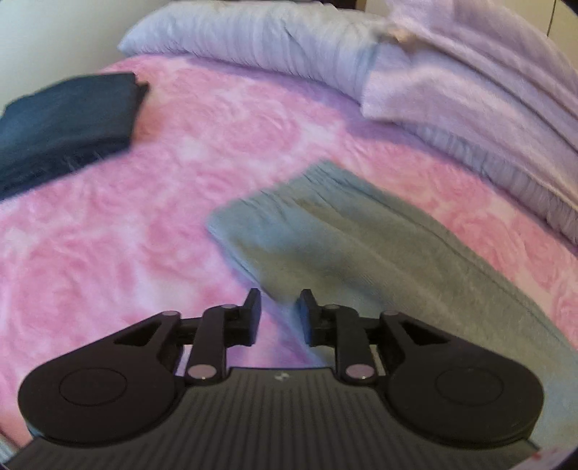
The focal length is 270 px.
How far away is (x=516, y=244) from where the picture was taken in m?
0.27

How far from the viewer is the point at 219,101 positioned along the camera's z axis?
0.37 metres

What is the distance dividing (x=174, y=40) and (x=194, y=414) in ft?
2.02

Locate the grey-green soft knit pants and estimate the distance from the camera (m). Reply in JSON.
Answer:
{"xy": [346, 234], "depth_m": 0.211}

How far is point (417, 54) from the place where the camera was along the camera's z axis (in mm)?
264

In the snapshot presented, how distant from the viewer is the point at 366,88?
294 millimetres

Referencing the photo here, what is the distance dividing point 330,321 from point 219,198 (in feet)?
0.62

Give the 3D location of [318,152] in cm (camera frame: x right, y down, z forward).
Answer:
(3.8, -9.8, 31.5)

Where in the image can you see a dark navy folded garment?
[61,125]

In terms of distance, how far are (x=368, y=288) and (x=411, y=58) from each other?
0.976ft

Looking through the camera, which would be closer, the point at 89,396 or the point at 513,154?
the point at 89,396

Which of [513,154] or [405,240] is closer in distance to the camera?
[405,240]

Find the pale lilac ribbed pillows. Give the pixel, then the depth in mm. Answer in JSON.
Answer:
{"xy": [252, 39], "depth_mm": 375}

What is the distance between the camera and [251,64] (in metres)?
0.42

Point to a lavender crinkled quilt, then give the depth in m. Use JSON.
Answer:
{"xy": [481, 75], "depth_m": 0.234}

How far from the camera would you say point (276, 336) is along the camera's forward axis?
18.2 centimetres

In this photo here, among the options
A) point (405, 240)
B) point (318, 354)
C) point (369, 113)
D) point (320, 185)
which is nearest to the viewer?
point (318, 354)

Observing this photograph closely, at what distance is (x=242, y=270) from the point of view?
0.21 metres

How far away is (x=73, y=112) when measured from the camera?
0.26m

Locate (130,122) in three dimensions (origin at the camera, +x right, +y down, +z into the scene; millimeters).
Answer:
(-200, -142, 284)

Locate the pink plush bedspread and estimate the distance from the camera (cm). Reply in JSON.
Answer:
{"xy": [202, 145], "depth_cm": 30.3}

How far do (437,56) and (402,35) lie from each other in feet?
0.17
